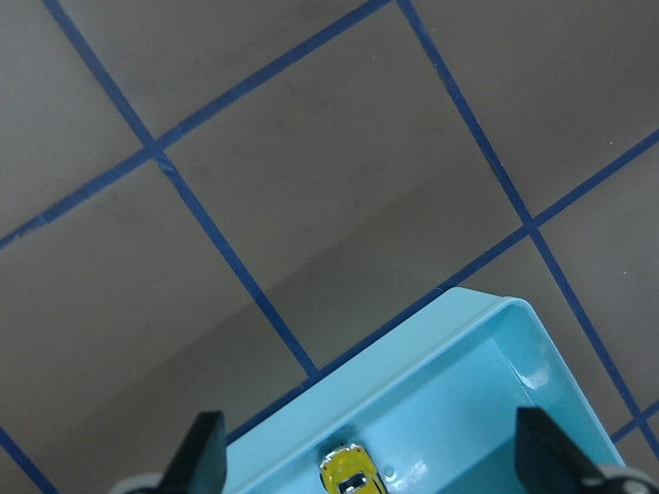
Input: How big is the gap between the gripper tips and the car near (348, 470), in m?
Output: 0.284
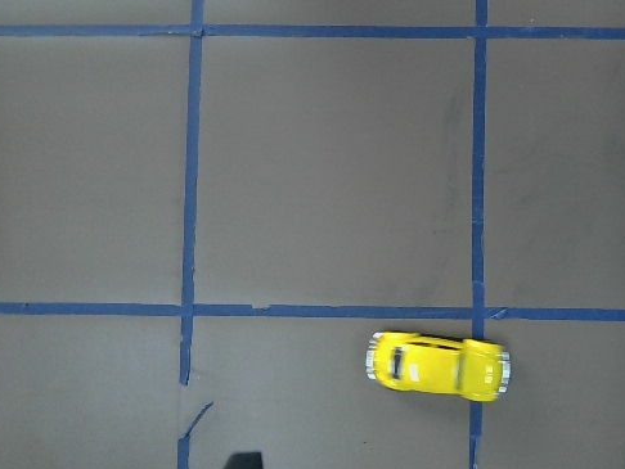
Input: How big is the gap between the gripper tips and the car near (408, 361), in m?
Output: 0.317
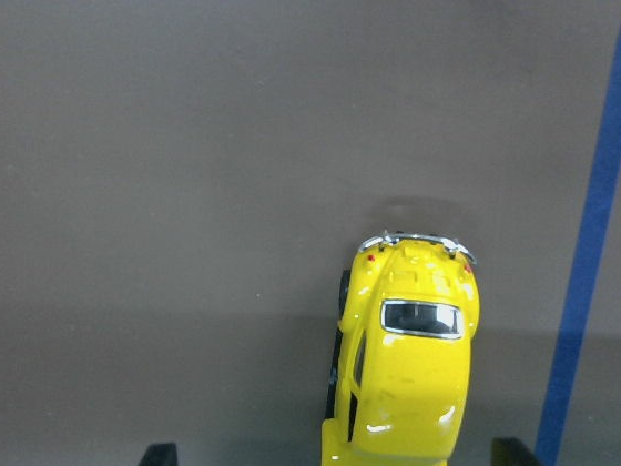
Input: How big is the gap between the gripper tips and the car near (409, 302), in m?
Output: 0.054
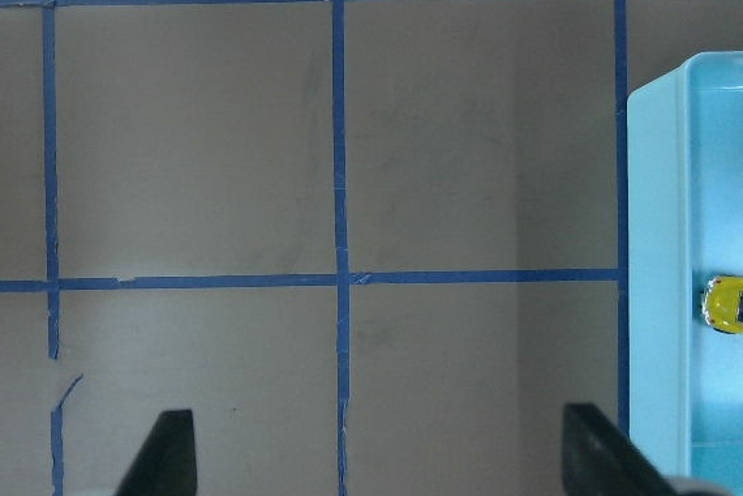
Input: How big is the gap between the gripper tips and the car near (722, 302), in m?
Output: 0.447
